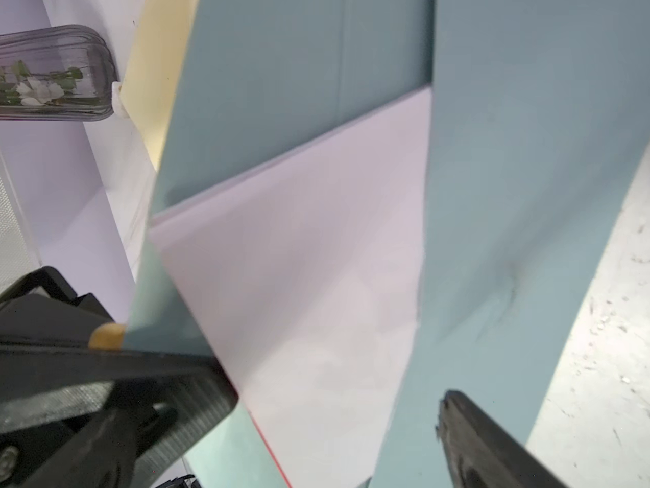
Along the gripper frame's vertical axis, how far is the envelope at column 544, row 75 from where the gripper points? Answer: up 7.9cm
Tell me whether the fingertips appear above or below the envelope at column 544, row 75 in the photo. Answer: below
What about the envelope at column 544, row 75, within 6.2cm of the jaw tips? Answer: no
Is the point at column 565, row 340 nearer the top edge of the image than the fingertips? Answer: yes
